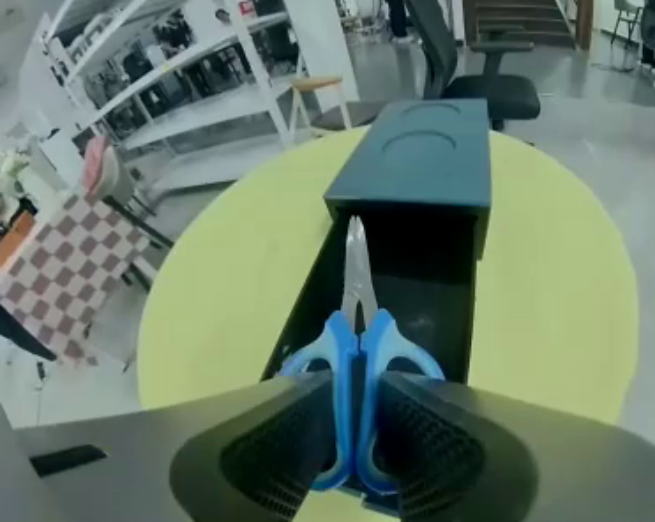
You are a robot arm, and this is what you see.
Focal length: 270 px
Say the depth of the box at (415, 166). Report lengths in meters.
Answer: Approximately 0.22 m.
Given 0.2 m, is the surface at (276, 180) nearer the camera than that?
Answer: no
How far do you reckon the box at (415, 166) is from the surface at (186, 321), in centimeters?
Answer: It's about 30 cm.
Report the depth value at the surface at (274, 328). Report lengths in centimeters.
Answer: Roughly 26 cm from the viewpoint.
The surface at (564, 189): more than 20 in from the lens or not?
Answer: no
